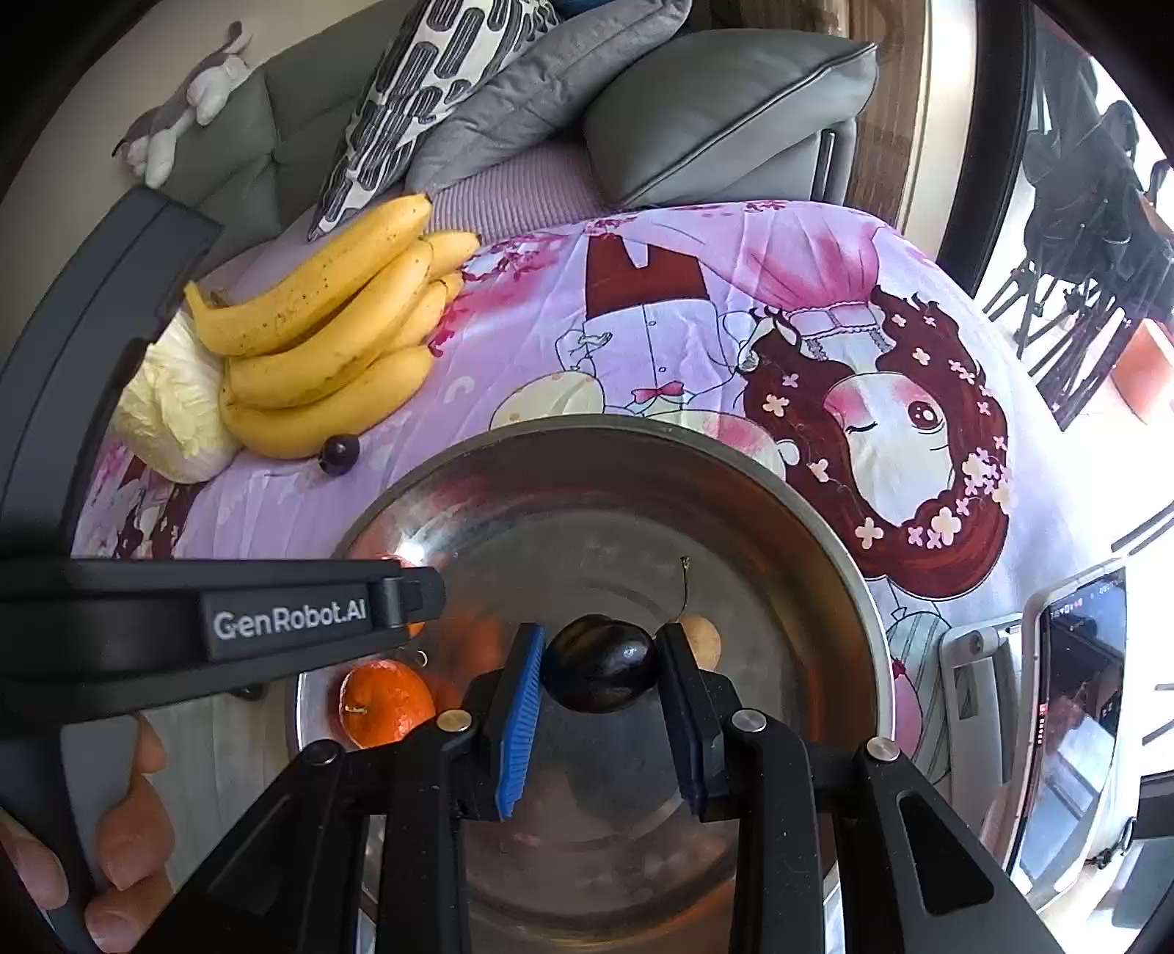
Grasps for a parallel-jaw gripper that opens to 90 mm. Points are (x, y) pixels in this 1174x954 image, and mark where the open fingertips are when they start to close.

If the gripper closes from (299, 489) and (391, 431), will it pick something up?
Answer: Yes

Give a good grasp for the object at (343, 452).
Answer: [[313, 482], [374, 434]]

